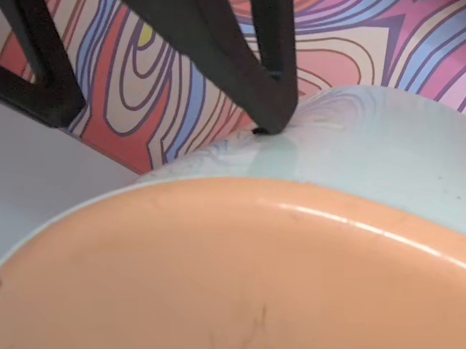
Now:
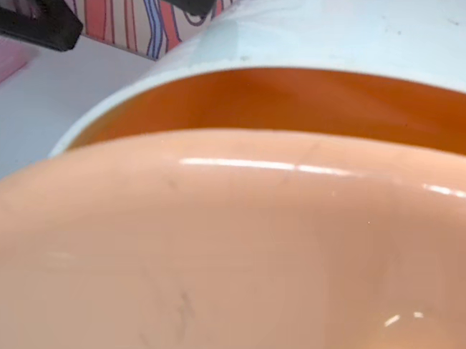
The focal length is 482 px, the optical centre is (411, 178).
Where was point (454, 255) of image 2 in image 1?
moved
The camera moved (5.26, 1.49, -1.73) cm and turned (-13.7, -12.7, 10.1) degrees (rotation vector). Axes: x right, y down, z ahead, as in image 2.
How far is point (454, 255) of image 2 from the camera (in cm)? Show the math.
Same point in image 1: it moved, so can't triangulate
Depth ≈ 7.6 cm
